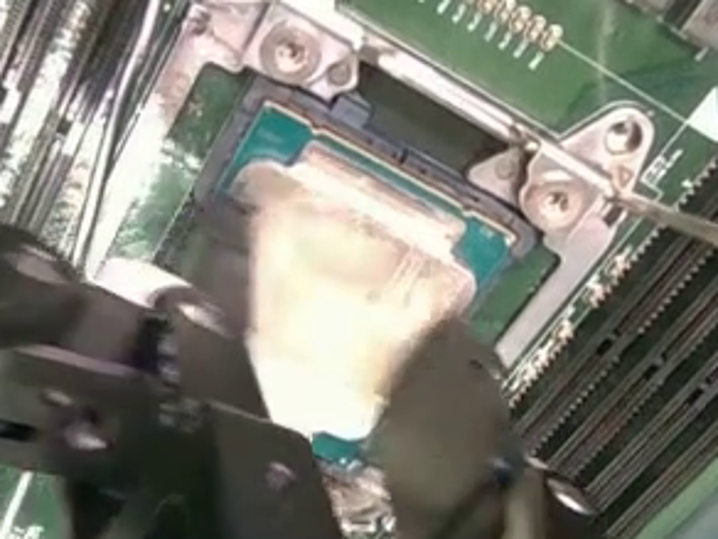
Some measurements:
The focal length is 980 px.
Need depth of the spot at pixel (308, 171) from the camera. 14.9 centimetres
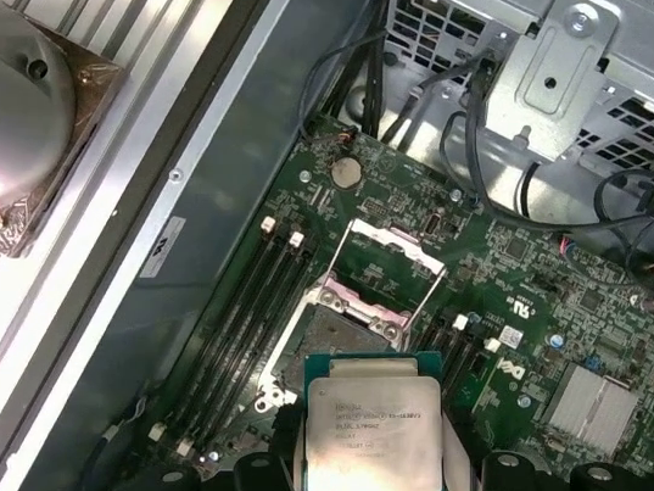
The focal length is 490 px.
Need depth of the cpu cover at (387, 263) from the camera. 31.7 centimetres
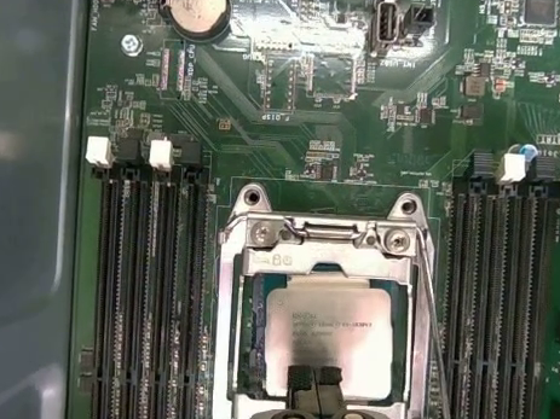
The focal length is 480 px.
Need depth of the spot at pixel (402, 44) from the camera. 17.0 centimetres
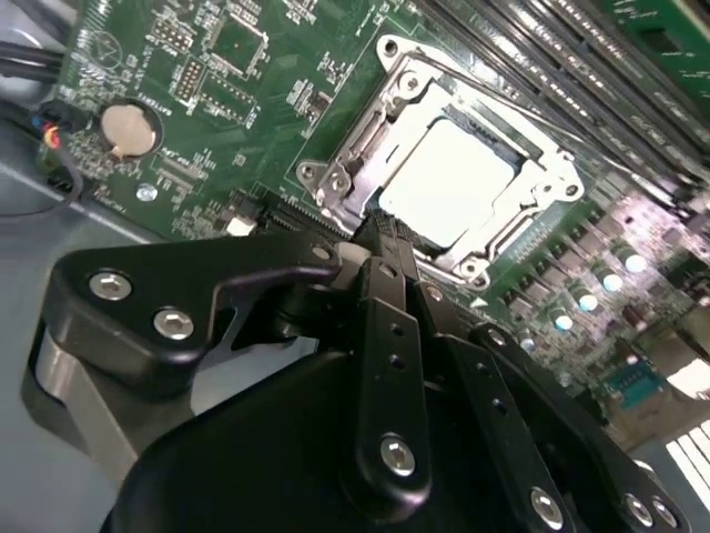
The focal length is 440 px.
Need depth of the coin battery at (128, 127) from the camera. 16.5 centimetres
